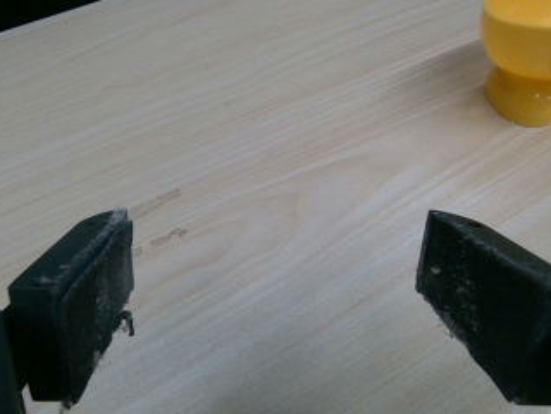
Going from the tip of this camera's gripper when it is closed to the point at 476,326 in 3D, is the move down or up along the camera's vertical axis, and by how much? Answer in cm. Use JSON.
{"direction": "down", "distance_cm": 1.8}

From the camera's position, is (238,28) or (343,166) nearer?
(343,166)

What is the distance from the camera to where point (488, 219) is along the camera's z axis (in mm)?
180

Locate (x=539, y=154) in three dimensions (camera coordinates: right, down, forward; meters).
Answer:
(0.136, -0.027, 0.204)

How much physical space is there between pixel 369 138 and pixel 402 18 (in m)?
0.148

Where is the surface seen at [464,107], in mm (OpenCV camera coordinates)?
(111, -59, 231)

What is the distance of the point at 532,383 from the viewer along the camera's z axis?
0.236 ft

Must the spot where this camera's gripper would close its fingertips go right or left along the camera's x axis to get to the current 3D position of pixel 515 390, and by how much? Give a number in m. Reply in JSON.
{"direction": "right", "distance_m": 0.046}

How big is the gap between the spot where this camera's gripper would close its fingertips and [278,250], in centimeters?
6.2

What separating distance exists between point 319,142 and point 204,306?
114 mm

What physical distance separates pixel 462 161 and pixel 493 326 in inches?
5.68

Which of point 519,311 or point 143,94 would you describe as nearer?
point 519,311

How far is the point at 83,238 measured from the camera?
0.248 feet

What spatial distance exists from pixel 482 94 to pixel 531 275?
202 millimetres

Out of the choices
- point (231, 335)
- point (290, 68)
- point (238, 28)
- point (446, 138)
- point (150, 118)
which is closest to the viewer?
point (231, 335)

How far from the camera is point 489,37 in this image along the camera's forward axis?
0.192m

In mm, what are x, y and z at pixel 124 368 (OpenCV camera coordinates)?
(-60, 64, 144)

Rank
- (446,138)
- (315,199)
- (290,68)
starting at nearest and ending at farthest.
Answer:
(315,199) < (446,138) < (290,68)

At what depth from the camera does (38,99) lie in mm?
265

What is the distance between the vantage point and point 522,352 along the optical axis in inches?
2.84

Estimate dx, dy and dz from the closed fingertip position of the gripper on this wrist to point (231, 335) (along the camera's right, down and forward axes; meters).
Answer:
(-0.018, 0.045, 0.037)

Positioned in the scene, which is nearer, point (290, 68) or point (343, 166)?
point (343, 166)

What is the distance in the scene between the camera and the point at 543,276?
70mm

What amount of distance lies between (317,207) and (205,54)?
172 millimetres

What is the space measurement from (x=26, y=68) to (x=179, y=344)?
0.282 meters

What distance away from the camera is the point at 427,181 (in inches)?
7.72

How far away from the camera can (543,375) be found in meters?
0.071
